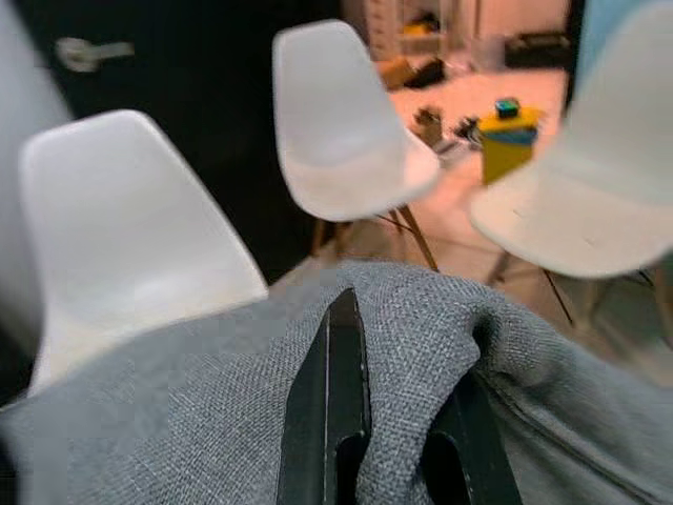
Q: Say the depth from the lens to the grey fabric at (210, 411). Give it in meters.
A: 0.102 meters
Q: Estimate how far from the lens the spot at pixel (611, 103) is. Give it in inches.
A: 35.4 inches
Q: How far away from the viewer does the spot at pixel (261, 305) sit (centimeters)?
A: 14.5 centimeters
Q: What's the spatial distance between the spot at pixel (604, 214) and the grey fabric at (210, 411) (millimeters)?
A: 941 millimeters
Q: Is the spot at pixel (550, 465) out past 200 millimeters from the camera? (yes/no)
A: No
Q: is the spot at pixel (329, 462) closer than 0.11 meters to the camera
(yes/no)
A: Yes
